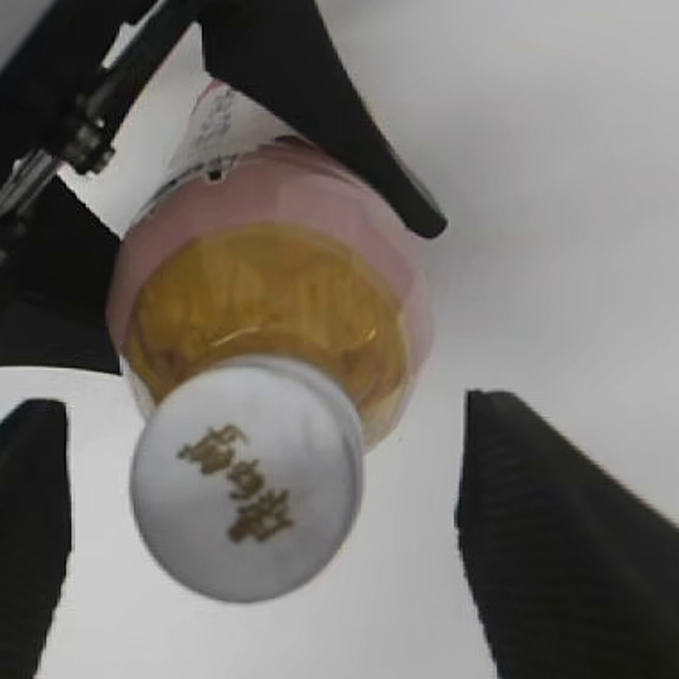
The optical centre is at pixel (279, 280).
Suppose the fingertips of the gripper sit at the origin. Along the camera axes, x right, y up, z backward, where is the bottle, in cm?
-0.1, 2.2, -2.9

